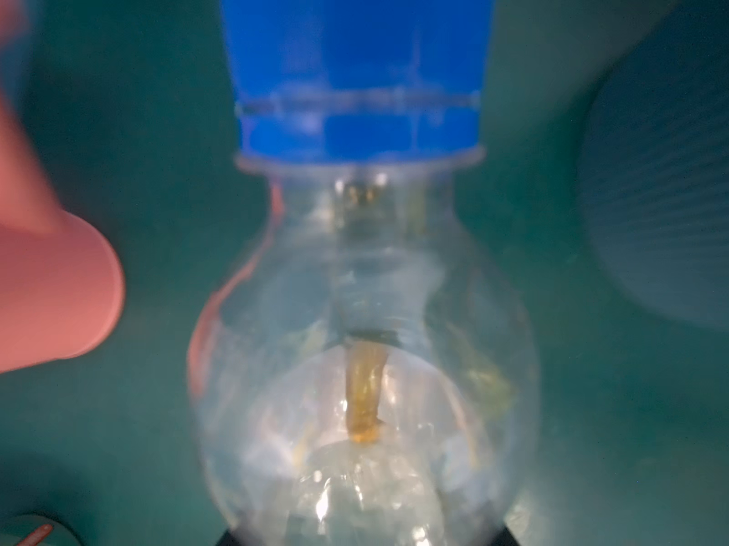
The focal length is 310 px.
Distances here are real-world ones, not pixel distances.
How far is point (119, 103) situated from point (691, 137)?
1.036 ft

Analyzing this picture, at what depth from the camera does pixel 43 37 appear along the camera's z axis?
0.686 feet

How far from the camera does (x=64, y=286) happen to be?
163 mm

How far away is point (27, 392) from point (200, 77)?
0.767 feet

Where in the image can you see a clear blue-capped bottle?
[362, 360]

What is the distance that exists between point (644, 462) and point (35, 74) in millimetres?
481

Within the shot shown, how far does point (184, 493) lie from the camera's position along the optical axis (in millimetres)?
206

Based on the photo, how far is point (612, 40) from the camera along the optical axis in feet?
0.711

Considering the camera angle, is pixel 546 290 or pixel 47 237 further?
pixel 546 290

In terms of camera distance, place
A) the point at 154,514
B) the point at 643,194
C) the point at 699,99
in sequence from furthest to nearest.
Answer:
the point at 154,514 → the point at 643,194 → the point at 699,99

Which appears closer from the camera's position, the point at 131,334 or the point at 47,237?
the point at 47,237

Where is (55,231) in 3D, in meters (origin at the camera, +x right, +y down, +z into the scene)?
(-0.166, -0.020, 0.166)

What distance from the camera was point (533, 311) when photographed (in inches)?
8.40

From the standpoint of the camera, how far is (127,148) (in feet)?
0.686

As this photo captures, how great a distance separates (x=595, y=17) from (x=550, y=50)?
0.109 feet

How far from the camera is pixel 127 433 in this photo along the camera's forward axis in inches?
8.10

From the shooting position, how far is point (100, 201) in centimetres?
20.8

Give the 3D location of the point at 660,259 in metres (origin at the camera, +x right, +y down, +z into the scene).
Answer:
(0.163, -0.007, 0.174)
